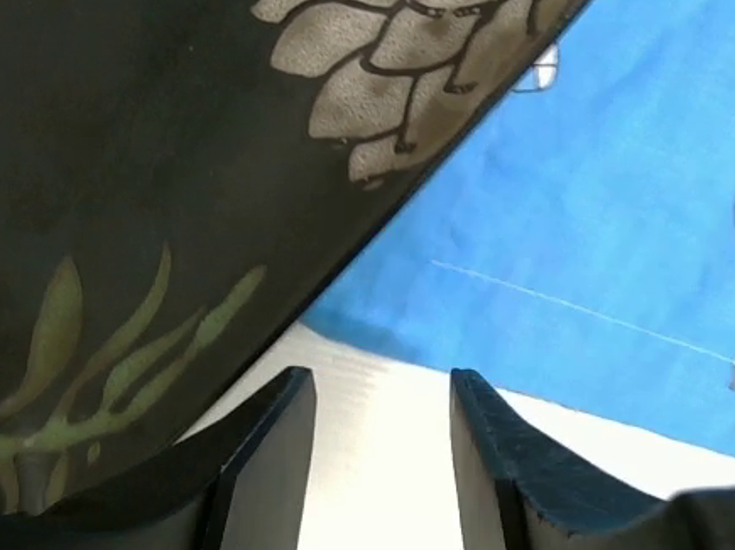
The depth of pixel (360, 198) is 6 in.
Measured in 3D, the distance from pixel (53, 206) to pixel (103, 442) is 2 in.
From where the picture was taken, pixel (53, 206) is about 6 in away.
